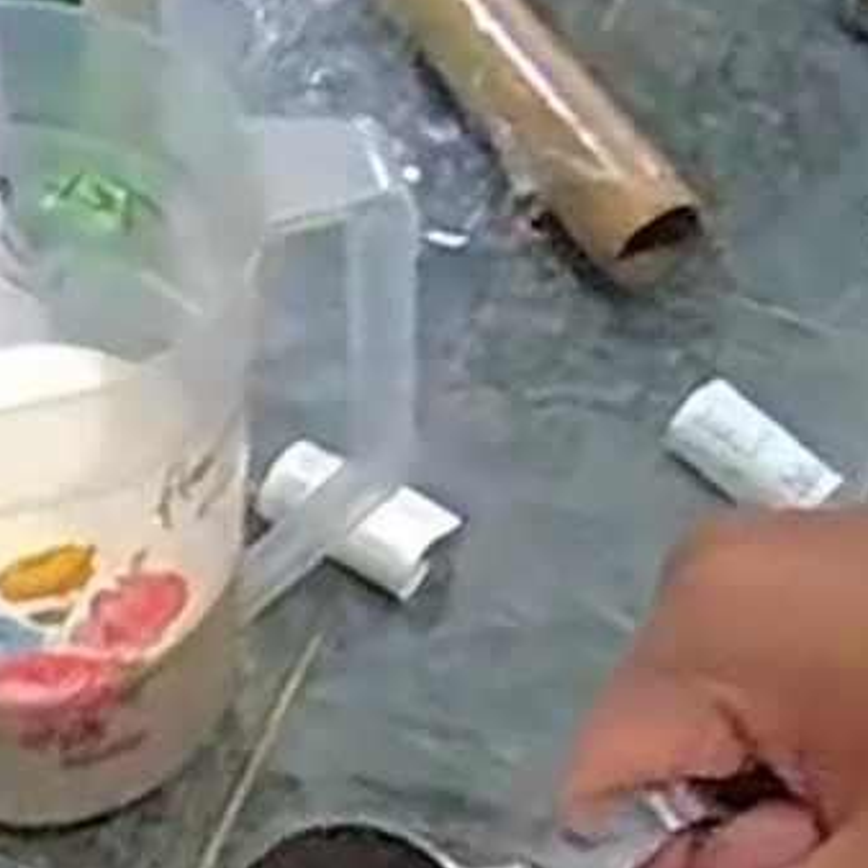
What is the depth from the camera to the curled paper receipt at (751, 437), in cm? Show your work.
Edges: (687, 394), (824, 504)
Actual span across the line of sight ≈ 5.9 cm
Span in the image = √((824 − 687)² + (504 − 394)²) = 176 px
Focal length ≈ 2020 px
Distance = focal length × actual span / span in the image = 2020 × 5.9 / 176 = 67.7 cm
